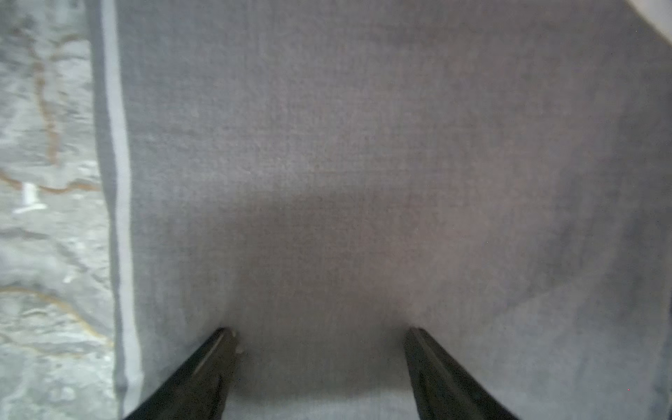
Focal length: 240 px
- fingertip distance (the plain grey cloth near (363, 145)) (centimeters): 7.5
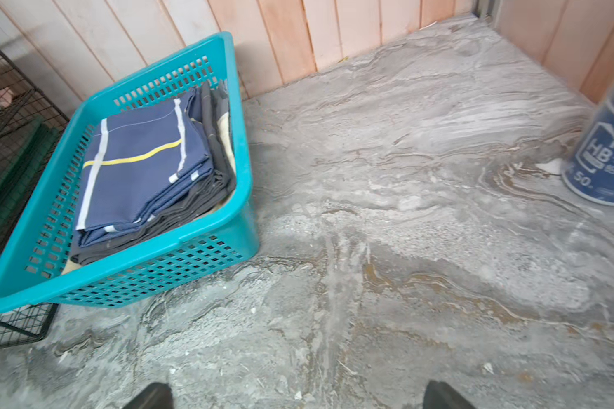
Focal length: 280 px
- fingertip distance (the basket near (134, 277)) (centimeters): 22.9
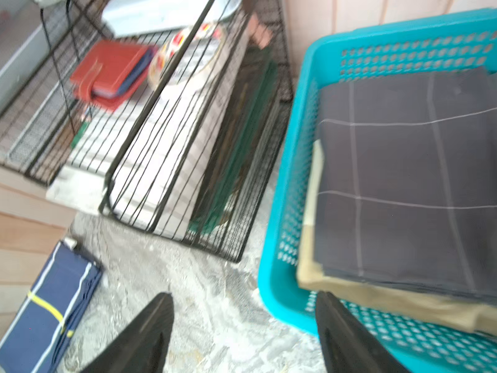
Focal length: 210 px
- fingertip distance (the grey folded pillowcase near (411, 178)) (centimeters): 23.1
